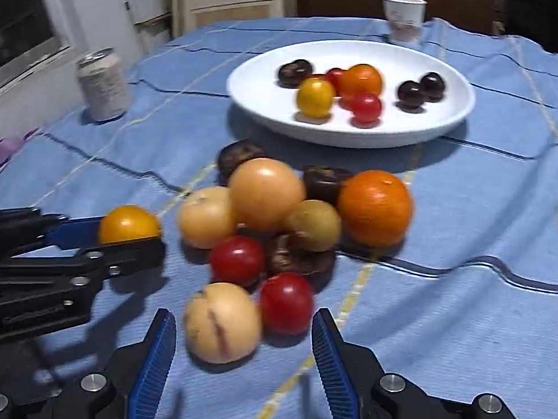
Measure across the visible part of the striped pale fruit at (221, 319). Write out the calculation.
Actual span ~ 3.9 cm
Edges: (216, 283), (228, 363)
Span in the image = sqrt((228 - 216)**2 + (363 - 283)**2) = 81 px
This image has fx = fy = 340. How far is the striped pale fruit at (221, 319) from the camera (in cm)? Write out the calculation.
Depth = focal length * actual span / span in the image = 340 * 3.9 / 81 = 16.4 cm
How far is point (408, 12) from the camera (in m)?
0.423
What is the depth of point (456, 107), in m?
0.271
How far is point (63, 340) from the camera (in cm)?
18.7
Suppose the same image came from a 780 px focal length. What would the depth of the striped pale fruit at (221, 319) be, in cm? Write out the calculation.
Depth = focal length * actual span / span in the image = 780 * 3.9 / 81 = 37.6 cm
